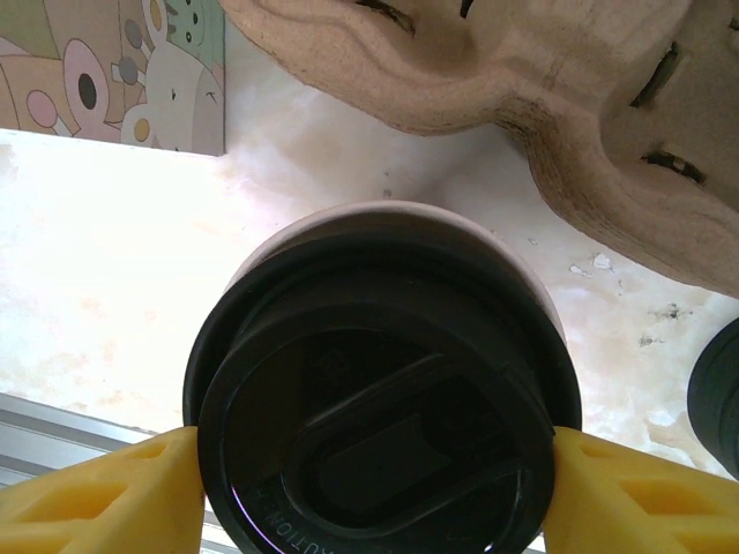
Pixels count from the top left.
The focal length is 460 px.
If the photo is rotated 90 degrees clockwise, which ends up farther right: the pulp cup carrier @ x=520, y=92 or the takeout coffee @ x=380, y=381?
Answer:
The pulp cup carrier
Looking at a see-through print of this image from behind, is the takeout coffee @ x=380, y=381 to the right or left of the pulp cup carrier @ x=520, y=92?
Answer:
Right
Scanning the photo from left to right, which object comes up first: the pulp cup carrier @ x=520, y=92 or the takeout coffee @ x=380, y=381?
Answer:
The takeout coffee
